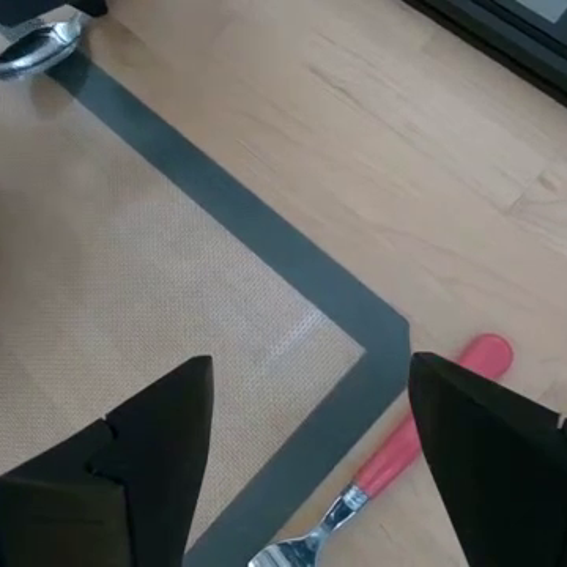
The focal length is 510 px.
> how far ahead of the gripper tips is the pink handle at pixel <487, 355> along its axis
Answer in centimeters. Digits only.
11.8
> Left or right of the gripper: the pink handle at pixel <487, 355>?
right
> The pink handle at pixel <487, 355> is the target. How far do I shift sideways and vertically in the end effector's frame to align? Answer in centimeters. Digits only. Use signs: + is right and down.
(9.6, 5.9)
